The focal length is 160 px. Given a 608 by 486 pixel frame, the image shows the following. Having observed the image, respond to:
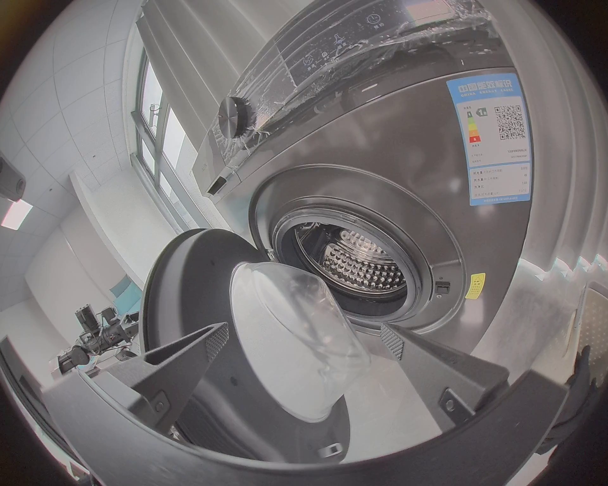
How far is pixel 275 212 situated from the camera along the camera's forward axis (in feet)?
0.968

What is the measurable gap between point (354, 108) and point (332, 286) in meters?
0.440

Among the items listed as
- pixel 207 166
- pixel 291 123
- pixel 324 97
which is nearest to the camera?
pixel 324 97

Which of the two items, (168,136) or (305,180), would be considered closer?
(305,180)

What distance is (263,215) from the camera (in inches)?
12.68

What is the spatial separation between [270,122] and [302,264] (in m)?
0.359

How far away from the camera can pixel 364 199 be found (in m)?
0.182

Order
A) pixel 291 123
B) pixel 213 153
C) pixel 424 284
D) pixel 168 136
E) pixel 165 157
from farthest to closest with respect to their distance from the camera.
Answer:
pixel 165 157 → pixel 168 136 → pixel 213 153 → pixel 424 284 → pixel 291 123

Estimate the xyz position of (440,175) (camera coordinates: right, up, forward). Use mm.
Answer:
(121, 60, 114)

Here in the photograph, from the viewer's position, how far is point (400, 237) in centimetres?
19.1

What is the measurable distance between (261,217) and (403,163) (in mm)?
271

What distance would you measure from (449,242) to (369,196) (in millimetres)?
107

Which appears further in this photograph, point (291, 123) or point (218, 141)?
point (218, 141)

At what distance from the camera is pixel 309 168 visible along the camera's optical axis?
190 millimetres

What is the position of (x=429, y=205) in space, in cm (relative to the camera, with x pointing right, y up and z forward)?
(12.5, 3.7, 13.8)

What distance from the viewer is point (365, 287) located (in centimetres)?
44.8

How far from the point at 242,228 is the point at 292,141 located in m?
0.295

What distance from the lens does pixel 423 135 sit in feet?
0.336

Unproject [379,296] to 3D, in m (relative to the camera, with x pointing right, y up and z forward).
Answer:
(0.192, -0.138, 0.387)

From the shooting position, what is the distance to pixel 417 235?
0.173 m

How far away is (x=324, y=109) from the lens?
0.424 feet

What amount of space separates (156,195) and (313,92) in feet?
13.638

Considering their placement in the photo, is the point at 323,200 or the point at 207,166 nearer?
the point at 323,200
